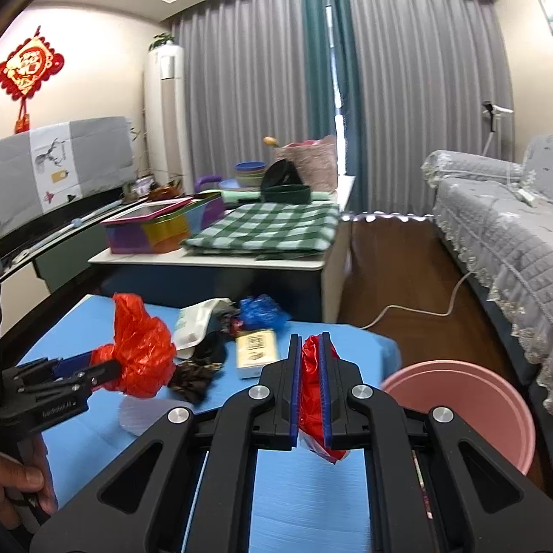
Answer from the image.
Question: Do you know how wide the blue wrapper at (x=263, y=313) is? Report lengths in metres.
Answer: around 0.051 metres

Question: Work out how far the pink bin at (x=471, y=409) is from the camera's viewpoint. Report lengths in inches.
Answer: around 13.3 inches

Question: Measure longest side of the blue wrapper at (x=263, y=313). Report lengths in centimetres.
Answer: around 7.3 centimetres

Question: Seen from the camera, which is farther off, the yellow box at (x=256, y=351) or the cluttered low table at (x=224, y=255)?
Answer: the cluttered low table

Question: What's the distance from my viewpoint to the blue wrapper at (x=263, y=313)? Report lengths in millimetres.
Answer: around 365 millimetres

